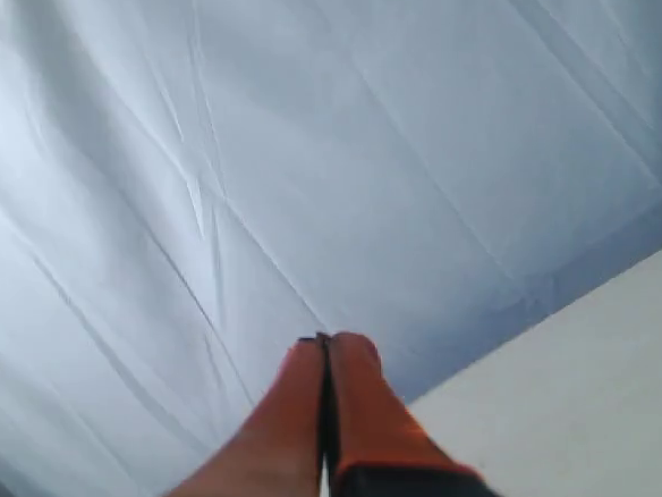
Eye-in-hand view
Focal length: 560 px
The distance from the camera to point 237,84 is 0.639 m.
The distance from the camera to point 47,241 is 0.741 m.
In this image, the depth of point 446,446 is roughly 0.564 m.
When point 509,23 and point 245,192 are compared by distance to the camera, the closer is point 509,23.
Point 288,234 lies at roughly 0.708 m from the camera.
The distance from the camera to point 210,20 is 0.614 m.
